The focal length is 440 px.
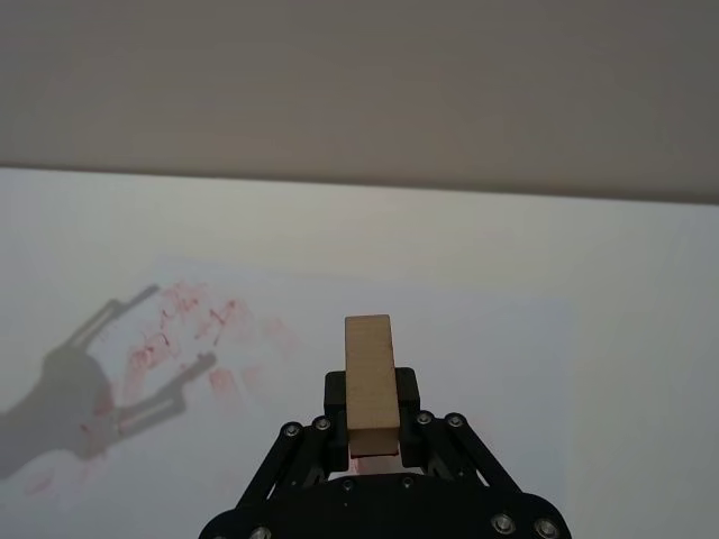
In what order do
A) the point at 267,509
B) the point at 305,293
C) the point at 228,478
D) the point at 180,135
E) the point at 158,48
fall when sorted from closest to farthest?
the point at 267,509 → the point at 228,478 → the point at 305,293 → the point at 158,48 → the point at 180,135

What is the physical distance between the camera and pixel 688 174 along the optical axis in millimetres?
298

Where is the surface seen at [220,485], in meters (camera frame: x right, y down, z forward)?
(-0.068, 0.105, 0.213)

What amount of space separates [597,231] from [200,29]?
30.6 centimetres

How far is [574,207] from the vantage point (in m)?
0.300

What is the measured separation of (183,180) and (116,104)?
0.298 ft

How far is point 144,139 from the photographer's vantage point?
40.0 cm

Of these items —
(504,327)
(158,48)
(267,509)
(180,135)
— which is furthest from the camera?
(180,135)

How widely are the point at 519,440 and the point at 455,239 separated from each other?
5.30 inches

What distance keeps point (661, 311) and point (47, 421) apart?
34.6 centimetres

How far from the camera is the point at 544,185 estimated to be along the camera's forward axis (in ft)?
1.091

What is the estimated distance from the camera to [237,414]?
0.234 meters

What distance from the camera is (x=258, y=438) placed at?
0.737 feet

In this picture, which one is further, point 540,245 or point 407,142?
point 407,142

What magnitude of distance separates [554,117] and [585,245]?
0.090m

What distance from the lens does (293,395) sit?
0.777ft

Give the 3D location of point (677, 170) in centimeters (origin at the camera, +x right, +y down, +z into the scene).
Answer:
(21.6, -6.8, 29.8)

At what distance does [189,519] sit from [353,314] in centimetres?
13.3

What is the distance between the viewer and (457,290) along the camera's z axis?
0.269 metres

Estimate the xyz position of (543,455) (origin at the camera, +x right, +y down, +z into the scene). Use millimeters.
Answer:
(84, 86, 202)

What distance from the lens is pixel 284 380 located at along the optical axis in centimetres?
24.4

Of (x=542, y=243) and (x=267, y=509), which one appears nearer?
(x=267, y=509)

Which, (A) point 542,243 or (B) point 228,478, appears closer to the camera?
(B) point 228,478
